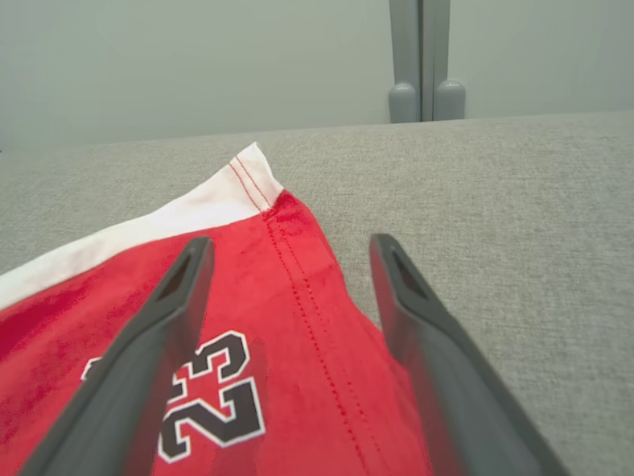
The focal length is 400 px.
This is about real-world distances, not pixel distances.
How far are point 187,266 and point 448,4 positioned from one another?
0.529m

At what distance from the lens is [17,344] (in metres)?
0.143

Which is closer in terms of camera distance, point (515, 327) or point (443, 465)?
point (443, 465)

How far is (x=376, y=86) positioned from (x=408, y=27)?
91 mm

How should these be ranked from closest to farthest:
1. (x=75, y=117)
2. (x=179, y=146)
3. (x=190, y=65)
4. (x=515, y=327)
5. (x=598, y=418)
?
1. (x=598, y=418)
2. (x=515, y=327)
3. (x=179, y=146)
4. (x=190, y=65)
5. (x=75, y=117)

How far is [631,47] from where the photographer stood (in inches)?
18.74

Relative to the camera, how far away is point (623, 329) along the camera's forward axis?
0.142 m

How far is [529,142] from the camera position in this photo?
23.4cm

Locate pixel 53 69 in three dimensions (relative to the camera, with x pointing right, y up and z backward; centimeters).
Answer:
(-49.6, 31.7, -68.5)

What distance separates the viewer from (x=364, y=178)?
9.00 inches

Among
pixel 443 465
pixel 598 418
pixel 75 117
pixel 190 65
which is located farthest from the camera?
pixel 75 117

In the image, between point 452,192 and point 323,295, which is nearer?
point 323,295

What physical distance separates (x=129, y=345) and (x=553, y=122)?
0.267 m

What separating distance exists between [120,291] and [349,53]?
1.685 ft

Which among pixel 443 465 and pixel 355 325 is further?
pixel 355 325

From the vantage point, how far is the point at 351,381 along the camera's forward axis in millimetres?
122

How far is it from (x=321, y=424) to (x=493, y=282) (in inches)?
3.55

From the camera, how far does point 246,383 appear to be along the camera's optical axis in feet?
0.413

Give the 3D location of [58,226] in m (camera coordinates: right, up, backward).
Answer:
(-0.171, 0.007, -0.248)

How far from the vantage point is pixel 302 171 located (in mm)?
245

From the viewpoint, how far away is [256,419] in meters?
0.117

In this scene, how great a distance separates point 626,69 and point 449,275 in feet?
1.659

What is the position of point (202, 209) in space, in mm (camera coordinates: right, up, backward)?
(-53, 13, -181)
